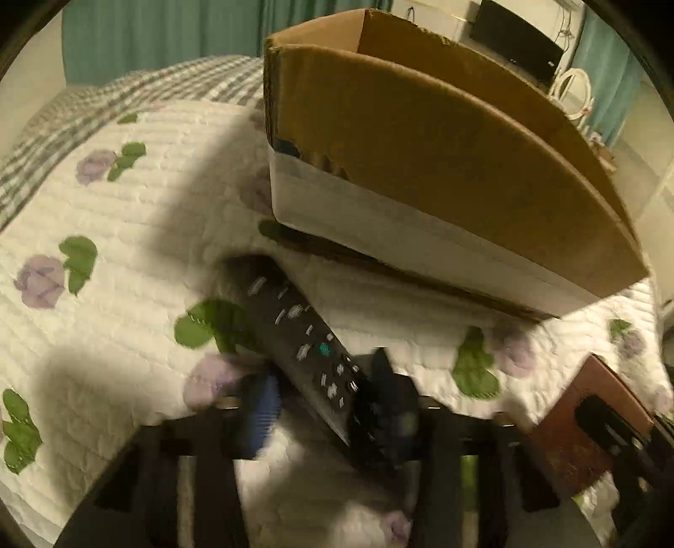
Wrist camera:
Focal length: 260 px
Question: Work out how much farther the spot at pixel x=212, y=112 lies from the camera than the spot at pixel x=217, y=268 does. Give it in millimetres. Answer in JSON.
Answer: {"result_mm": 44}

Question: depth from camera for the spot at pixel x=367, y=314
Give it in millimetres. Answer in JSON.
Answer: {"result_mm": 136}

Question: Give me the difference in range between the spot at pixel x=288, y=463 and the spot at pixel x=502, y=202, the first being farther. Give it in millimetres. Answer in JSON.
Answer: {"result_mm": 23}

Question: What is the depth value of the spot at pixel x=184, y=126 in millimetres? Answer in JSON.
Answer: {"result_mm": 159}

Question: Let me check the distance from the spot at pixel x=218, y=166 to the spot at pixel x=212, y=112. Give it in millimetres. Answer in JSON.
Answer: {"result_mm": 77}

Question: Could you work out the distance between the spot at pixel x=288, y=463 and the spot at pixel x=217, y=268 in millimetres? Answer in JSON.
Answer: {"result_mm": 102}

Question: Give me the depth of the spot at pixel x=218, y=166. Give it in millimetres. Answer in JSON.
Answer: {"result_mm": 151}

Question: Length of the straight line joining the spot at pixel x=184, y=126 and the spot at pixel x=502, y=202 in millimetres? Answer in JSON.
Answer: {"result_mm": 224}

